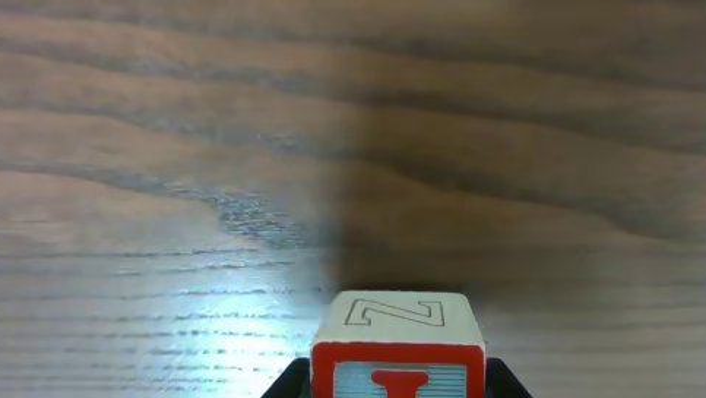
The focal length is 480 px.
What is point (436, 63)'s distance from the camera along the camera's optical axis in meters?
0.11

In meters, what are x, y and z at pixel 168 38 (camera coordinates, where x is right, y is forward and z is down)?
(-0.041, 0.111, -0.036)

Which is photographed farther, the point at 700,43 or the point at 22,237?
the point at 22,237

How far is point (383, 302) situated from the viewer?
10.2cm

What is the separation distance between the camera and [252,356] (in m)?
0.12

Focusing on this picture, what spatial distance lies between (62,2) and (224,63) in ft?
0.13

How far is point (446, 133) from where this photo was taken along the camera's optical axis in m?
0.11

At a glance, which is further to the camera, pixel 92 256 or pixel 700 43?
pixel 92 256

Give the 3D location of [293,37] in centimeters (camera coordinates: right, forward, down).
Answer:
(-1.3, 10.8, -3.6)

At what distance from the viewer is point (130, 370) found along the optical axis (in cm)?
12.3

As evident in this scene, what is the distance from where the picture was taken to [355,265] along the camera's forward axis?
0.11 m

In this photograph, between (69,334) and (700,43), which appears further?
(69,334)

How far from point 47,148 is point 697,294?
0.16 m

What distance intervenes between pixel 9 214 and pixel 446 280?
10.7 centimetres

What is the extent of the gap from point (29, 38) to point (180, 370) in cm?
8.5

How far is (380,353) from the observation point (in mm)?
81

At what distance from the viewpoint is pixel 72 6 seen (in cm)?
11.2

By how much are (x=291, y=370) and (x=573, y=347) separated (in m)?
0.07

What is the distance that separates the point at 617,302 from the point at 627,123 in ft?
0.14

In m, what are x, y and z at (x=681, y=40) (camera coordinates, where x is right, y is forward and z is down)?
(0.073, 0.100, -0.035)

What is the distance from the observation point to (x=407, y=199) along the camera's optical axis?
0.11 m
